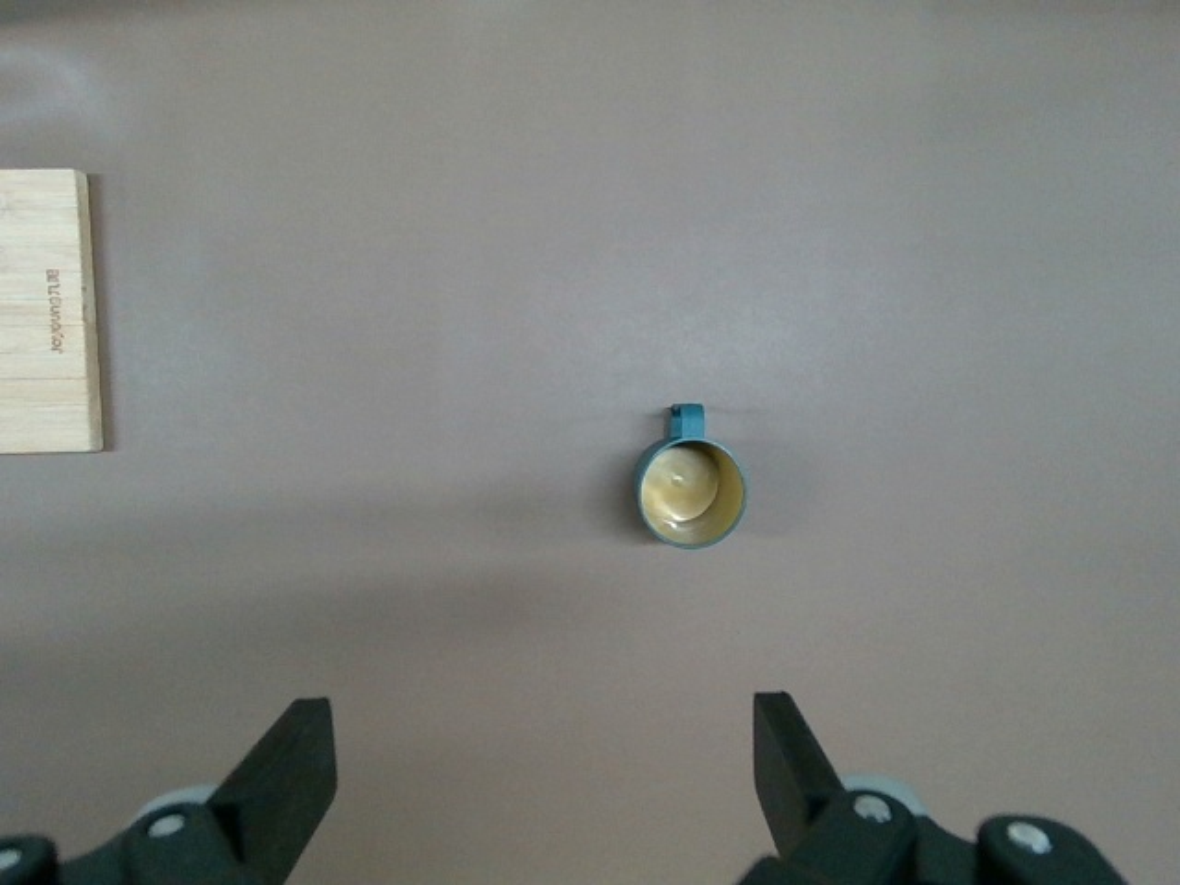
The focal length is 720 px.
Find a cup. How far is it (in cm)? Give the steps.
Location: (690, 483)
Edge pixels: (658, 441), (720, 539)
Span in the image = sqrt((720 - 658)^2 + (539 - 441)^2) = 116 px
Physical span: about 9.5 cm
Distance from the camera = focal length * physical span / span in the image = 720 * 9.5 / 116 = 59.0 cm
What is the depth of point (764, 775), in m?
0.143
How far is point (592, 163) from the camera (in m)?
0.605
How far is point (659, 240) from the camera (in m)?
0.609
